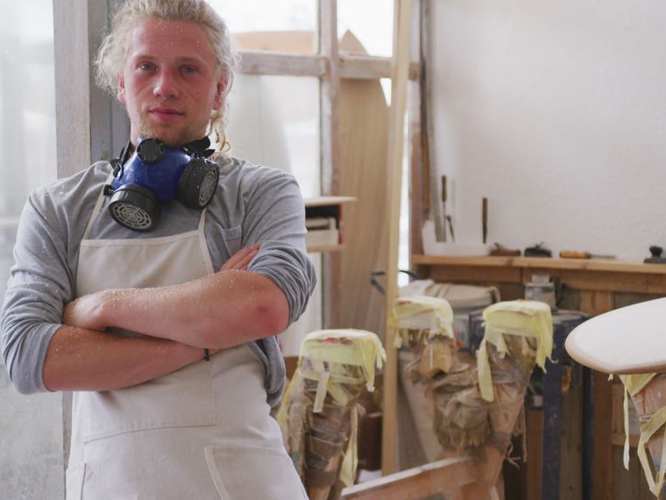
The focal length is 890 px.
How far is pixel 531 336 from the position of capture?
3.25 metres

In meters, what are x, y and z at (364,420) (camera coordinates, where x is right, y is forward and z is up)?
(0.16, 4.71, -0.90)

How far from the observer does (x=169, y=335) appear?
1.56 m

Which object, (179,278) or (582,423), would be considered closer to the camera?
(179,278)

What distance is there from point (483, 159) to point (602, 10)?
3.41ft

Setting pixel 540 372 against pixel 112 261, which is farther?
pixel 540 372

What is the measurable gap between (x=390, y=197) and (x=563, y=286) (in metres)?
1.12

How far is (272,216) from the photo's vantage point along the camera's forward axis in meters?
1.73

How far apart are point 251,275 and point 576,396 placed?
3460mm

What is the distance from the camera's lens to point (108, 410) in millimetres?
1646

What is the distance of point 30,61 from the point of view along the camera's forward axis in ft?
8.28

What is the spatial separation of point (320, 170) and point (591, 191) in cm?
149

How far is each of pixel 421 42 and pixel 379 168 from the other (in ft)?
2.74

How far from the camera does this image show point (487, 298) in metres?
4.87

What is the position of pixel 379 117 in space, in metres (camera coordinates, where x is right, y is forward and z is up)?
(0.27, 5.26, 0.78)

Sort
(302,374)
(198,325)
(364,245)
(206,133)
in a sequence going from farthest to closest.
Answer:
(364,245)
(302,374)
(206,133)
(198,325)

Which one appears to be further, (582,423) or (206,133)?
(582,423)

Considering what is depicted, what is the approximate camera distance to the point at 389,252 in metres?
4.37

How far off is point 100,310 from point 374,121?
380cm

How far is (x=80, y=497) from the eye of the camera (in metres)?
1.65

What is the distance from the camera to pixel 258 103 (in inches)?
188

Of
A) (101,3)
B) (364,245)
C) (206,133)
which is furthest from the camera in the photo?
(364,245)

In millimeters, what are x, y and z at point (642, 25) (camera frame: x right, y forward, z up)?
(1606, 4666, 1166)
